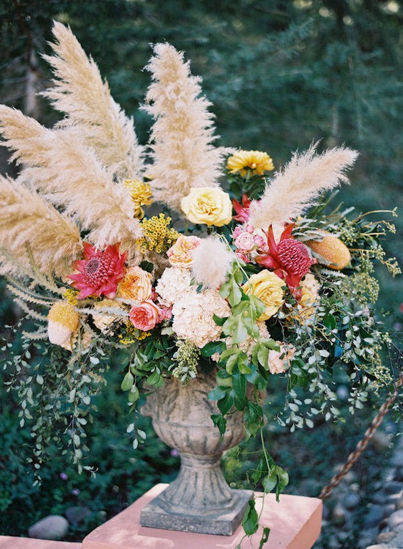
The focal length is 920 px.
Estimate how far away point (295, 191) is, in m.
1.53
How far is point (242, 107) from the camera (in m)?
3.07
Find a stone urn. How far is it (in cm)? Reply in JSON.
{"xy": [197, 460], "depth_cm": 170.6}
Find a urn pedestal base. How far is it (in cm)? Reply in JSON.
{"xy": [276, 517], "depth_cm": 178.5}
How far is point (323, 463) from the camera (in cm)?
281.3
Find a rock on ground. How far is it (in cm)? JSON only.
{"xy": [50, 528], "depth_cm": 242.7}
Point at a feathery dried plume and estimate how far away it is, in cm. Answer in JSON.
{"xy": [179, 130], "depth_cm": 160.3}
